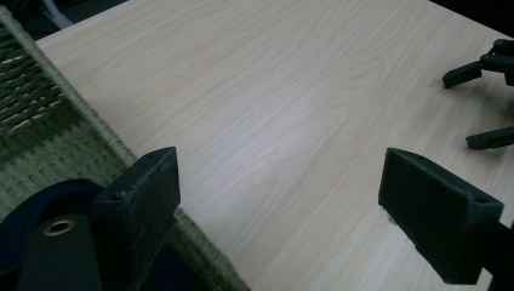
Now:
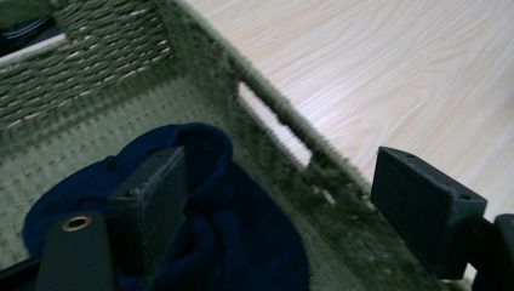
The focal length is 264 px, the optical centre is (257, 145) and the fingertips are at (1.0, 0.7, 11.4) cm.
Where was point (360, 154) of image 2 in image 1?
[278, 187]
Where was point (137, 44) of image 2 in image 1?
[22, 92]
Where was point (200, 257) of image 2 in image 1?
out of view
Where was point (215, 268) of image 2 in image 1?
out of view
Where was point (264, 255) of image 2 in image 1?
out of view
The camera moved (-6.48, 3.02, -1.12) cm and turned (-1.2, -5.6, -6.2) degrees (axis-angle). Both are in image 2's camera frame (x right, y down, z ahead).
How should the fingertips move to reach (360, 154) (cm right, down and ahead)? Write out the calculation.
In image 1: (278, 187)
Lens distortion: small
Corrected for the turn = (278, 187) rotated by (1.2, 5.6, 6.2) degrees = (300, 185)
Disparity in x = 300 - 360 = -60 px
Pixels from centre = 300 - 257 = 43 px
Depth = (focal length * move right - pixels from centre * move ahead) / disparity = (264 * (-6.48) - 43 * (-1.12)) / (-60) = (-1710.72 - (-48.16)) / (-60) = -1662.56 / (-60) = 27.7 cm
Right of the camera = (x - centre x) * depth / focal length = (360 - 257) * 27.7 / 264 = 10.8 cm
Down from the camera = (y - centre y) * depth / focal length = (154 - 145) * 27.7 / 264 = 0.9 cm
Offset = (right, down, depth) - fingertips = (10.8, 0.9, 27.7) - (1.0, 0.7, 11.4) = (9.8, 0.2, 16.3) cm
Between the fingers? no
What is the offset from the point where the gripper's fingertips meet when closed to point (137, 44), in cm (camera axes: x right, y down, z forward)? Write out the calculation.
In image 1: (22, 92)
Lens distortion: small
Corrected for the turn = (22, 92) rotated by (1.2, 5.6, 6.2) degrees = (70, 68)
Disparity in x = 70 - 137 = -67 px
Pixels from centre = 70 - 257 = -187 px
Depth = (focal length * move right - pixels from centre * move ahead) / disparity = (264 * (-6.48) - (-187) * (-1.12)) / (-67) = (-1710.72 - 209.44) / (-67) = -1920.16 / (-67) = 28.7 cm
Right of the camera = (x - centre x) * depth / focal length = (137 - 257) * 28.7 / 264 = -13.0 cm
Down from the camera = (y - centre y) * depth / focal length = (44 - 145) * 28.7 / 264 = -11.0 cm
Offset = (right, down, depth) - fingertips = (-13.0, -11.0, 28.7) - (1.0, 0.7, 11.4) = (-14.0, -11.7, 17.3) cm
Between the fingers? no
